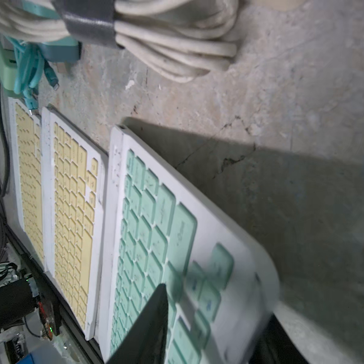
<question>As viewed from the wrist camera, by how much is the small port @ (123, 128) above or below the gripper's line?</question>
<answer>Just 5.3 cm up.</answer>
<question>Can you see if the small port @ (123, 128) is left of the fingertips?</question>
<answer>yep</answer>
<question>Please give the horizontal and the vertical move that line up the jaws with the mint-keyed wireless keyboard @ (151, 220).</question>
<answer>Move the gripper 2.9 cm left and 1.7 cm up.</answer>
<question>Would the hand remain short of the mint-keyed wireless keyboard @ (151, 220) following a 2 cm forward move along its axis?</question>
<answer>yep</answer>
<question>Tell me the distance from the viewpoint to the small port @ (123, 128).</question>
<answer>Roughly 14.9 cm from the viewpoint.</answer>
